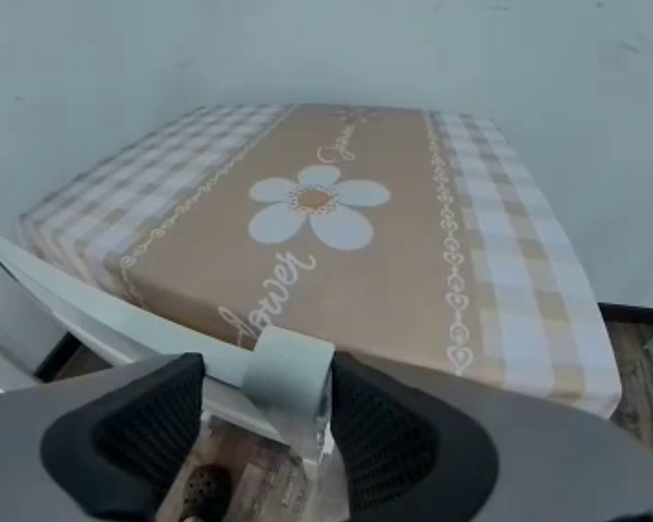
What's the difference between how far pixel x=39, y=30 is and how far pixel x=229, y=229 is from the camera in m? Roughly is fine. 0.09
What's the 3D distance pixel x=344, y=281 to pixel x=375, y=264 in m? Roughly is fine. 0.04
How far is pixel x=150, y=122 from where the picture was taken in m? Roughly is fine. 0.82
Tell me the distance between the camera and pixel x=375, y=264. Report lengths in m. Roughly is fine. 0.26
How far does the camera sit from pixel x=244, y=336 in m? Roughly is fine. 0.23
Report the depth value at pixel x=467, y=218. Report lengths in m. Roughly is fine. 0.31
